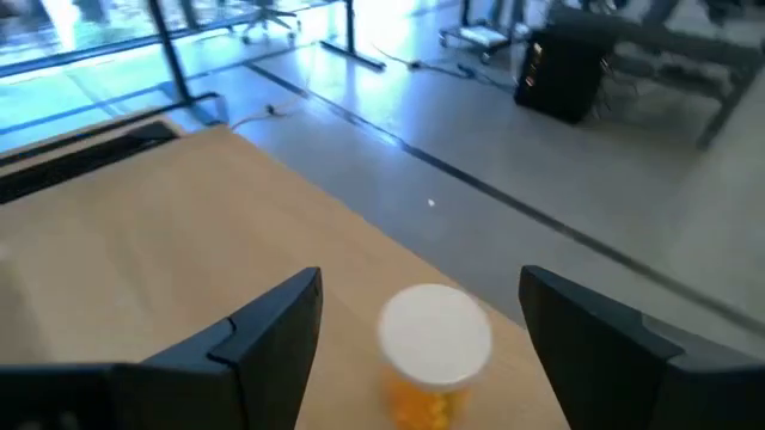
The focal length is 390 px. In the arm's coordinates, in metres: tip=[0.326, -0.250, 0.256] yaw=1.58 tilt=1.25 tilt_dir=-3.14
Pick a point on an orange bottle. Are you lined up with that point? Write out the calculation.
Orange bottle: at (434, 346)
Where the gripper would land, going straight down: (413, 370)
Error right in the image ≈ 0.009 m
Error up in the image ≈ 0.010 m
Image right, in the arm's axes = (cos(yaw), sin(yaw)) = (cos(1.58), sin(1.58)) = (-0.009, 1.000)
Image up, in the arm's axes = (-sin(yaw), cos(yaw)) = (-1.000, -0.009)
Move = error right · image right + error up · image up = 0.009 · (-0.009, 1.000) + 0.010 · (-1.000, -0.009) = (-0.010, 0.009) m
Goal = tip + move = (0.326, -0.250) + (-0.010, 0.009) = (0.316, -0.241) m
Distance to move = √((-0.010)² + 0.009²) = 0.013 m
Lined up (within 0.02 m)? 0.013 < 0.02, so yes
